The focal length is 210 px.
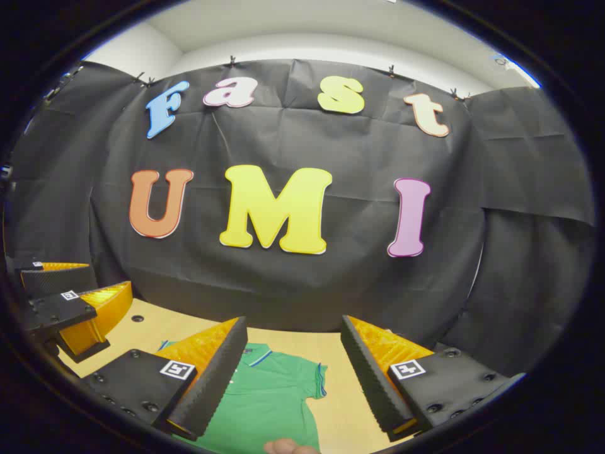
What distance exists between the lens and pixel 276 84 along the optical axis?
2.154 feet

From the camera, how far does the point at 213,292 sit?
648 mm

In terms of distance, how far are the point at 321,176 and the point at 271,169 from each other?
0.563ft

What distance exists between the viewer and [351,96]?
2.216 ft

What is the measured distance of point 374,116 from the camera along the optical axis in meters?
0.669

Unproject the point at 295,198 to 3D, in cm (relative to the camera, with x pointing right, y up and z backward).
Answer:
(-2.3, 10.4, -65.5)

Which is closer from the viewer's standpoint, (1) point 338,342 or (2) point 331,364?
(2) point 331,364

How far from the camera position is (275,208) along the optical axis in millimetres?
655

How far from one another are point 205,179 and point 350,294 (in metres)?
0.701

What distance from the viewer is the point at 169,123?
631mm

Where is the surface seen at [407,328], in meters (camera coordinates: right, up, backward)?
(0.456, -0.483, -0.671)

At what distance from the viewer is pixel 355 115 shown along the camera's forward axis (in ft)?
2.192

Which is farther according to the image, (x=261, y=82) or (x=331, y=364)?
(x=261, y=82)

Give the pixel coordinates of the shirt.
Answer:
(266,398)

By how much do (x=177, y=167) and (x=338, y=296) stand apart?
0.820 meters

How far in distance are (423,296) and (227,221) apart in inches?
32.04

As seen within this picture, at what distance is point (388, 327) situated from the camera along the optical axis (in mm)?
677
